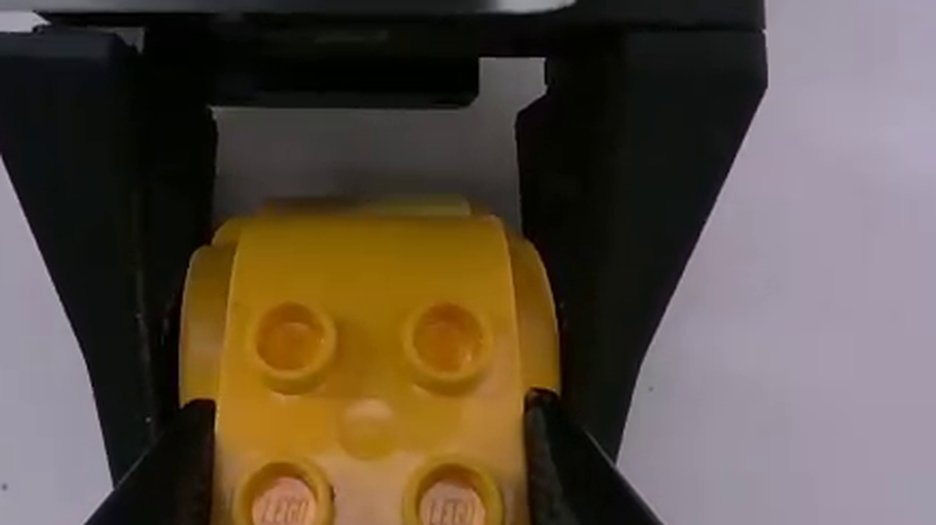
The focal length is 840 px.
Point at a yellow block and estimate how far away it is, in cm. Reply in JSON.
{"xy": [366, 343], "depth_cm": 9.3}
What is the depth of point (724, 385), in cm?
14.8
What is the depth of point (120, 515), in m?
0.067
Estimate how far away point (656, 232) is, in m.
0.109
